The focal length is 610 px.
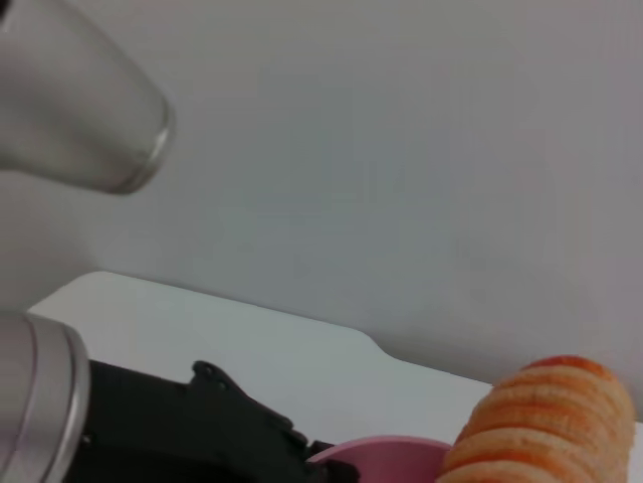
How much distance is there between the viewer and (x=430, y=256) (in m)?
0.469

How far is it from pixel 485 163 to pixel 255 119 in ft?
0.597

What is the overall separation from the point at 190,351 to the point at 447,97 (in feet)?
1.058

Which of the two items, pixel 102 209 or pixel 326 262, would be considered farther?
pixel 102 209

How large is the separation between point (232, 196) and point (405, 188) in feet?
0.547

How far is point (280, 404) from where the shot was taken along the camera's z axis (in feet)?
1.597

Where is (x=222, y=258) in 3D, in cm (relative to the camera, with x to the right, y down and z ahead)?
(-10.2, 1.5, 58.7)

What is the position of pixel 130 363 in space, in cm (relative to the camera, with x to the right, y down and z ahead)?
(-17.7, 10.8, 54.8)

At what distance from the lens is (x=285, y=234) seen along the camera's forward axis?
53.1 centimetres

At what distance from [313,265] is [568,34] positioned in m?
0.279

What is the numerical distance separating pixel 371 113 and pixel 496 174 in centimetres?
9.6

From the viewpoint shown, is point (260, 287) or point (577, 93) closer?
point (577, 93)

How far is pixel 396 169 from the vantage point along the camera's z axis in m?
0.441

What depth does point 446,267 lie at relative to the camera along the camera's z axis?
0.467m

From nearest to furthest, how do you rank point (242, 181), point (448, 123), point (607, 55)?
point (607, 55) < point (448, 123) < point (242, 181)

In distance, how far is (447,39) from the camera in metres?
0.372

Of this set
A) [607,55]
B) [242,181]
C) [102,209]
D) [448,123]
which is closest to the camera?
[607,55]

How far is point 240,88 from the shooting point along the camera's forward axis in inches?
18.40

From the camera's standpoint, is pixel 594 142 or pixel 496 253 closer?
pixel 594 142

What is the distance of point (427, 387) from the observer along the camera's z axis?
48.8cm

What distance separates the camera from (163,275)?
64.7 cm

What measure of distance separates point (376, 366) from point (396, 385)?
2.8 cm

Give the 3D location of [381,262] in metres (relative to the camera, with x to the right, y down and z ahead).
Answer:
(0.043, 0.016, 0.497)
